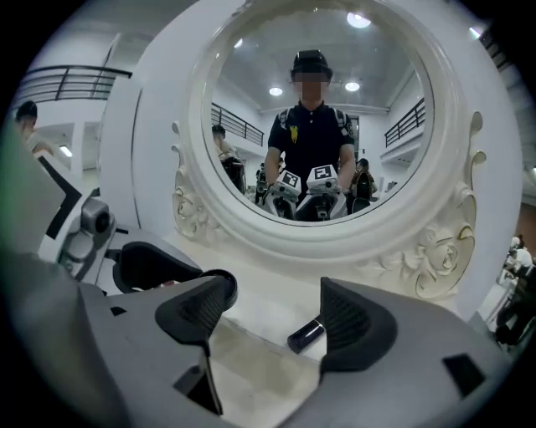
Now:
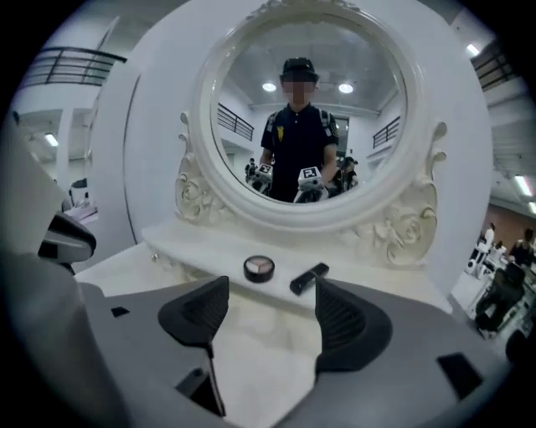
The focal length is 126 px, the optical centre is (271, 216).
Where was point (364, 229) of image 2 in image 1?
[391, 259]
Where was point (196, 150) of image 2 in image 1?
[187, 163]
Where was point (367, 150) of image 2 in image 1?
[380, 149]
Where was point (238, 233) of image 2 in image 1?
[237, 256]
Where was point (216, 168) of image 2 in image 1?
[207, 183]
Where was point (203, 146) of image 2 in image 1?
[194, 158]
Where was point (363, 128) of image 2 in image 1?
[374, 126]
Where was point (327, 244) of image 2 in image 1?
[342, 275]
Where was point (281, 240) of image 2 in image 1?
[286, 268]
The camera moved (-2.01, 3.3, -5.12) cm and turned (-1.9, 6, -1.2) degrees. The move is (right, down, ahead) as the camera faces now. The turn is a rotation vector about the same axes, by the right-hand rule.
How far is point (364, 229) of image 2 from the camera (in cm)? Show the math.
In image 1: (391, 259)
Lens distortion: too large to triangulate
Estimated depth ~ 20.4 cm
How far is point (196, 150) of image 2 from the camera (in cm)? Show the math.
In image 1: (187, 163)
Lens distortion: too large to triangulate
Estimated depth ~ 26.0 cm
